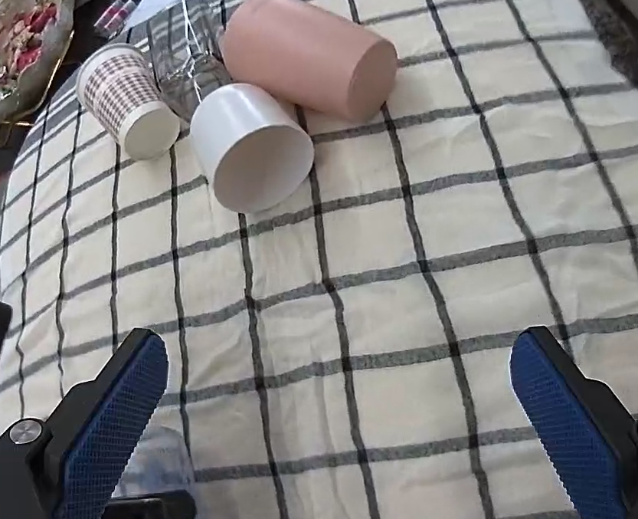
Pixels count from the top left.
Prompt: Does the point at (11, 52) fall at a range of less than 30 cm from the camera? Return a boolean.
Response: false

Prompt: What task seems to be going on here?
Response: Possibly picking up or sorting cups

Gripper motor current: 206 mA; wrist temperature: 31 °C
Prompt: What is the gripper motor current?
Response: 206 mA

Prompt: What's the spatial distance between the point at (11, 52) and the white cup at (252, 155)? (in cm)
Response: 62.0 cm

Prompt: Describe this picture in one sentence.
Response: A gripper with two blue-padded fingers is over a white cloth with dark grid lines, with several cups and a pink cylindrical container lying near the top.

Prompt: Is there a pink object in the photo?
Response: Yes, there is.

